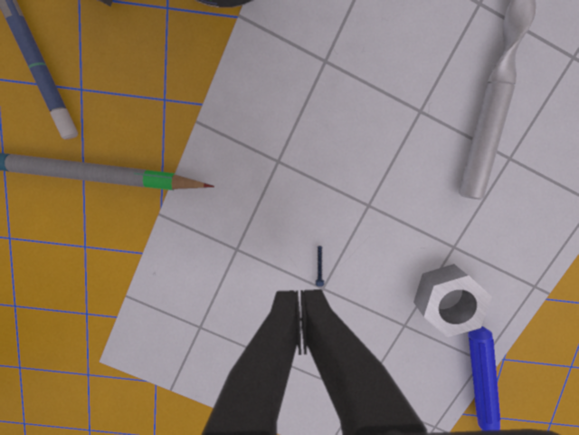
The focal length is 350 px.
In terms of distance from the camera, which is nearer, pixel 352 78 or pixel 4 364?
pixel 352 78

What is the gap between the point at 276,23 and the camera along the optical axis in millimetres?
169

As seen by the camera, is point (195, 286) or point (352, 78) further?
point (195, 286)

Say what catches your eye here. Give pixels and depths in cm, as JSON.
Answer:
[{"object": "nut", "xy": [460, 312], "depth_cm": 19.7}, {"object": "bolt", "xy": [319, 279], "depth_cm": 19.7}, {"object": "screwdriver", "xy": [485, 378], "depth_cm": 20.1}, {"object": "pen", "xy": [97, 172], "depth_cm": 17.8}]

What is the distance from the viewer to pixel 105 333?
211 mm

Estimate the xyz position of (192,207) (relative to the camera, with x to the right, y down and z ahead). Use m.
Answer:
(-0.053, -0.005, 0.191)

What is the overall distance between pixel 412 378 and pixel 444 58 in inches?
7.24

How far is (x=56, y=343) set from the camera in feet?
0.70

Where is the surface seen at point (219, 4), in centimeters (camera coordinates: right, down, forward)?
(-3.2, -9.7, 15.8)

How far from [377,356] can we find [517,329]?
0.08 metres

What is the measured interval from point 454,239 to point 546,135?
70 millimetres

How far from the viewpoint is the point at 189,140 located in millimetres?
182

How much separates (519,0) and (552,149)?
7.5 centimetres

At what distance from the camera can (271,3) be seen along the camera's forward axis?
6.56 inches

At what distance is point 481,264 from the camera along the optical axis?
19.8cm

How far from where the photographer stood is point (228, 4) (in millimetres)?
159

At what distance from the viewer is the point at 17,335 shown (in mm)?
211

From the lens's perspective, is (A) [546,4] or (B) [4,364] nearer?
(A) [546,4]
